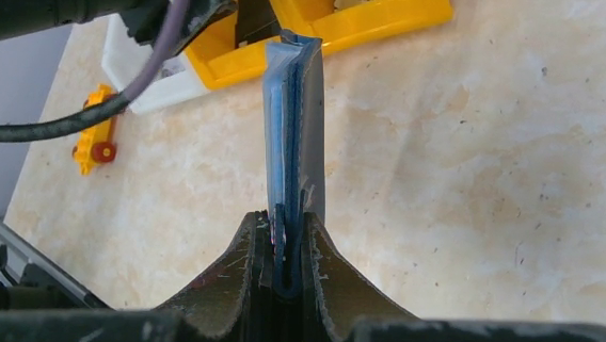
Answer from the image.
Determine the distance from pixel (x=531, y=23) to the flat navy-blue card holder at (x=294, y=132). approx. 263 mm
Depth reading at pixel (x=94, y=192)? approx. 588 mm
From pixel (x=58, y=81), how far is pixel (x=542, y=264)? approx. 733 mm
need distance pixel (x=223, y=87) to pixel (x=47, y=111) approx. 436 mm
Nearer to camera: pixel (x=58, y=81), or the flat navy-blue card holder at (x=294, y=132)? the flat navy-blue card holder at (x=294, y=132)
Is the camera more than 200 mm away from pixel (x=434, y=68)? yes
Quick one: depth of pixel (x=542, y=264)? approx. 275 mm
